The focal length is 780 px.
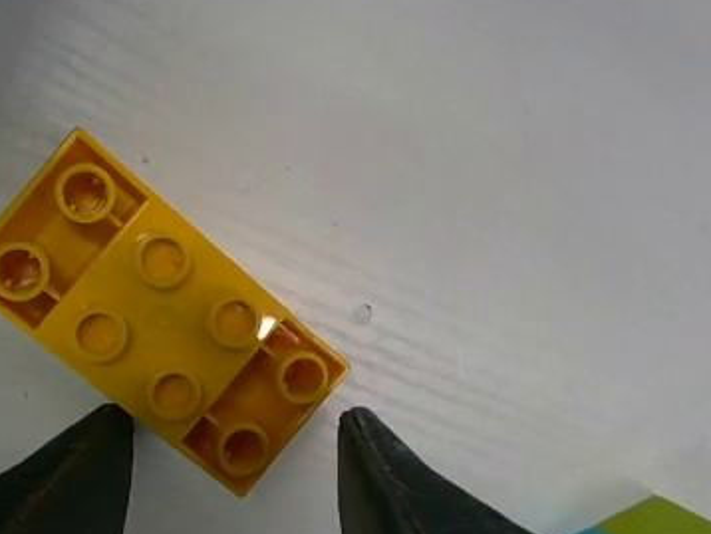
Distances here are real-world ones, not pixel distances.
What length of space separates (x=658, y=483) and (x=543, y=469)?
32 millimetres

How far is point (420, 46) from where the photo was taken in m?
0.159

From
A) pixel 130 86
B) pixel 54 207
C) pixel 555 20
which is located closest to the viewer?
pixel 54 207

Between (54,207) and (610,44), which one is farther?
(610,44)

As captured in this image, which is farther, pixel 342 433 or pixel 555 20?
pixel 555 20

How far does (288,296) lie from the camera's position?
15.3 cm

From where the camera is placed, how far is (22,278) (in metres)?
0.117

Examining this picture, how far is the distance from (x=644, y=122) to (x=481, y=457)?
3.18 inches

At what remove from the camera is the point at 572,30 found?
0.561 ft

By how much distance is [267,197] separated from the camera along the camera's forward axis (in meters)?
0.150

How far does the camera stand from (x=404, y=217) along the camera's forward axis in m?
0.160

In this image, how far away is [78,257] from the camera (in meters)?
0.120

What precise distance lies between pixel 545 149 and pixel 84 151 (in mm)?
97

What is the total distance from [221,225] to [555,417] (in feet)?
0.284

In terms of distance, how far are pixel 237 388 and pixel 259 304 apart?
15 mm

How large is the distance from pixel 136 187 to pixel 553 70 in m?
0.094

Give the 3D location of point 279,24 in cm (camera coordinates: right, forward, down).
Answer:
(-1.5, 14.8, -4.5)

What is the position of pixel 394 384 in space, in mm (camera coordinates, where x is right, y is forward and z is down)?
(8, 162, 24)

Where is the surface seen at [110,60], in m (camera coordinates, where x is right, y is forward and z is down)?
(-0.044, 0.137, -0.037)

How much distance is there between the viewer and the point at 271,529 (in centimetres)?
15.5

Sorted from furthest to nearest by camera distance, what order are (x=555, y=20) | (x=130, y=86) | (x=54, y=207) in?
1. (x=555, y=20)
2. (x=130, y=86)
3. (x=54, y=207)

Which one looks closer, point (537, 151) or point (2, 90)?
point (2, 90)

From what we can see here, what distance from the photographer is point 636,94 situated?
178 millimetres
